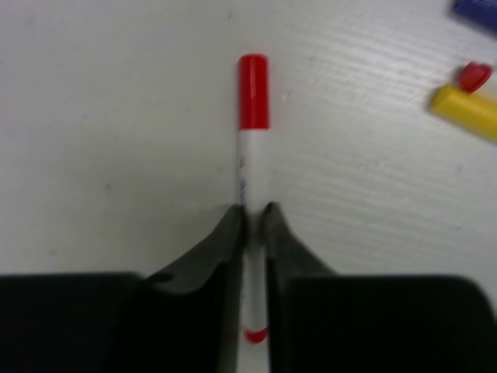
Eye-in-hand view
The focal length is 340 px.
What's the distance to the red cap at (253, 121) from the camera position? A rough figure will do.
6 in.

